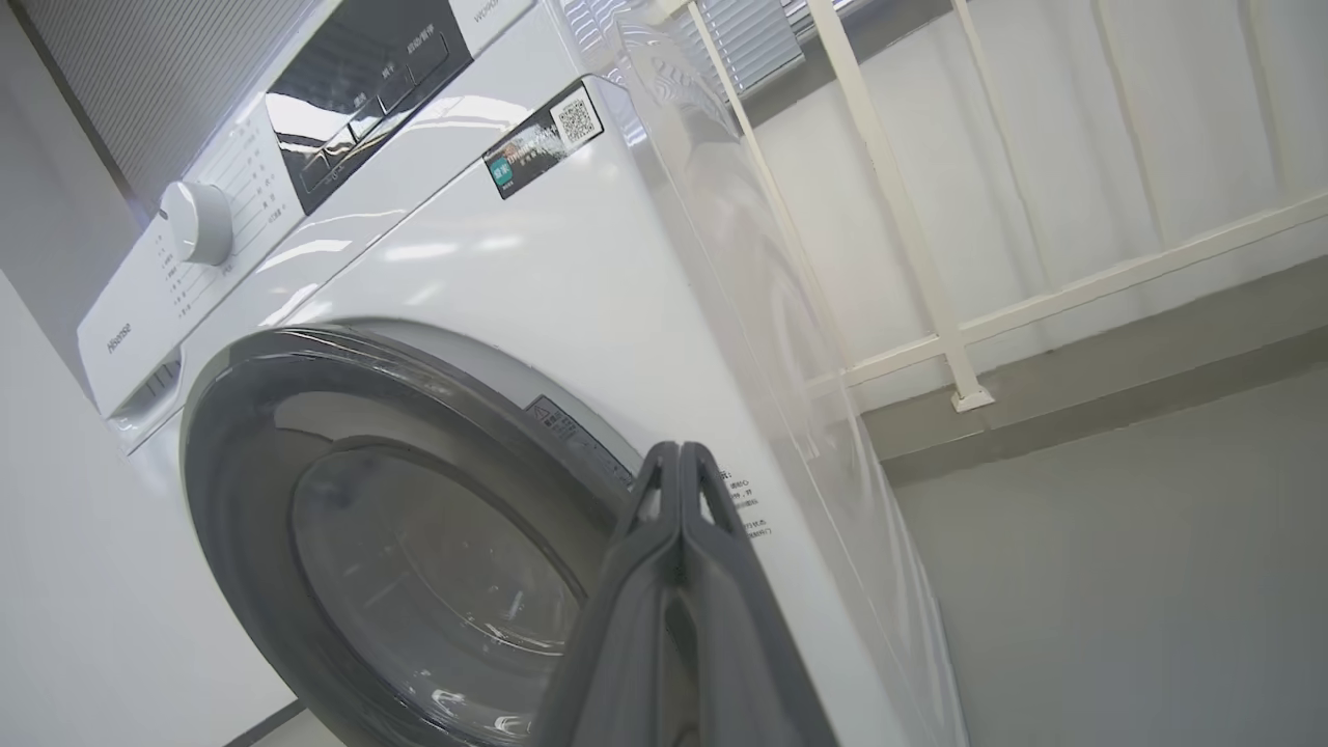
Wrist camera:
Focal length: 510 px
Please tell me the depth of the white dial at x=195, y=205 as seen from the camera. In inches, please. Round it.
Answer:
Around 12 in.
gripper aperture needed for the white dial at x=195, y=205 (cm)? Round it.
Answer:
I'd estimate 4 cm.
